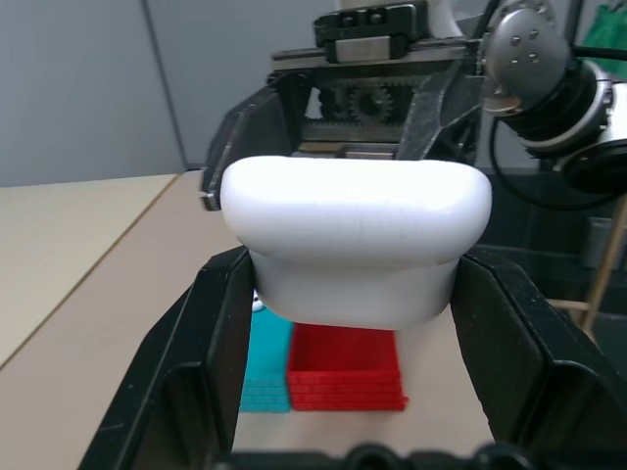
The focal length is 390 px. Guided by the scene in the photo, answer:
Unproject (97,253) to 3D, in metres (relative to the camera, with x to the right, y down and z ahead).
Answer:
(-0.266, 0.021, 0.470)

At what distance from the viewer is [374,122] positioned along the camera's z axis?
151 mm

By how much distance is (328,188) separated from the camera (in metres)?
0.074

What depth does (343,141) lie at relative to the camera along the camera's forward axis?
15.8 cm

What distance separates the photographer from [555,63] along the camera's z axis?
22.7 cm

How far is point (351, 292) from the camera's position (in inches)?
3.56

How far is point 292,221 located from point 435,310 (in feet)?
0.141

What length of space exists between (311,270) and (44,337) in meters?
0.358

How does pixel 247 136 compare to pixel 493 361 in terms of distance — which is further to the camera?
pixel 247 136

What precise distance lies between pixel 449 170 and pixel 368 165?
0.051 ft

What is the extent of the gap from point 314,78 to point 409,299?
9.8cm

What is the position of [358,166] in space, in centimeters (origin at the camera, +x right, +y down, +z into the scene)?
(0.9, -1.4, 7.7)

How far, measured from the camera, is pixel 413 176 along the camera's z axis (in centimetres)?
7.4

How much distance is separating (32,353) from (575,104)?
0.454m

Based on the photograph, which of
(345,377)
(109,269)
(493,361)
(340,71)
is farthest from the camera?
(109,269)

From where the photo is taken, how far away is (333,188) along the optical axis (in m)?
0.074

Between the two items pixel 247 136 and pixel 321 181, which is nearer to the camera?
pixel 321 181

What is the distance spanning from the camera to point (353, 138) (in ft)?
0.512

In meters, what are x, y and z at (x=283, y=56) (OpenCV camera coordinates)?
(-0.012, -0.073, 0.155)

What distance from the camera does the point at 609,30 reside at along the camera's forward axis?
772 millimetres

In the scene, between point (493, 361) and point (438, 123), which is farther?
point (438, 123)

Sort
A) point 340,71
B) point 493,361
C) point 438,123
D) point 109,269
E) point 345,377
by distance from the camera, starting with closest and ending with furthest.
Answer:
1. point 493,361
2. point 438,123
3. point 340,71
4. point 345,377
5. point 109,269

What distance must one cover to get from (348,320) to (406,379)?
186mm
